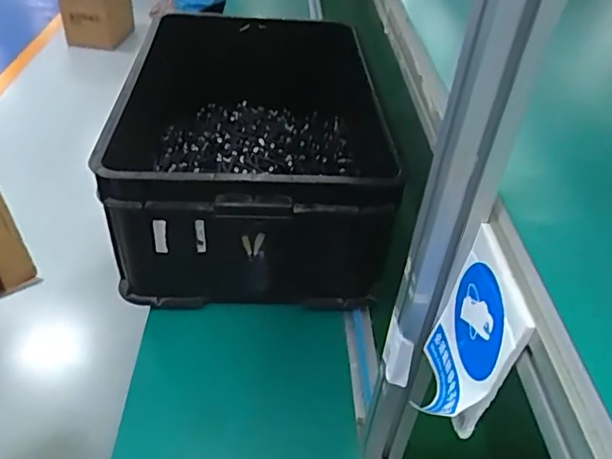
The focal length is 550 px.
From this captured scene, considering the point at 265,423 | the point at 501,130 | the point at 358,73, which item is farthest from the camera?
the point at 358,73

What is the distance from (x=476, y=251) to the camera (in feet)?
1.38

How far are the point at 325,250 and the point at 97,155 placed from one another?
342mm

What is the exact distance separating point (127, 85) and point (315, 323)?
0.50 m

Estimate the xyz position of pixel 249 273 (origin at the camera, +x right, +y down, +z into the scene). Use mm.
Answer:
(-87, 68, 848)

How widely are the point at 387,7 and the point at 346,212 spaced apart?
0.30 meters

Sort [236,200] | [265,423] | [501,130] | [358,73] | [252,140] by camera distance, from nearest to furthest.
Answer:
[501,130] < [236,200] < [265,423] < [252,140] < [358,73]

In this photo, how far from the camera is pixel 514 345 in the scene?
1.113 ft

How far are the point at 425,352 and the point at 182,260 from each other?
445mm

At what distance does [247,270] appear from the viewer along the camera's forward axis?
33.21 inches

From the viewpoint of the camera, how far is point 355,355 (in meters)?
0.82

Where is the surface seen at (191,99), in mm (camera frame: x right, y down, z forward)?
(-264, -302, 1269)

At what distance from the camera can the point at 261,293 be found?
0.88 metres

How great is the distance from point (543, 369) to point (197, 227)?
0.55m

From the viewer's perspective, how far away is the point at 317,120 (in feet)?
4.26

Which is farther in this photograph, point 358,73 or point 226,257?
point 358,73

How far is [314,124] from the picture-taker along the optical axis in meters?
1.31

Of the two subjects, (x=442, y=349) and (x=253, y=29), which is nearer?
(x=442, y=349)

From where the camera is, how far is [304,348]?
0.84 metres

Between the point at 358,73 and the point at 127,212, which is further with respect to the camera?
the point at 358,73

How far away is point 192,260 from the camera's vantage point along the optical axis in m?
0.82

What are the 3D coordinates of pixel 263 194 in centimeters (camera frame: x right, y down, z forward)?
(-5.6, -4.6, 72.3)

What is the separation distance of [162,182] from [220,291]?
0.23 metres
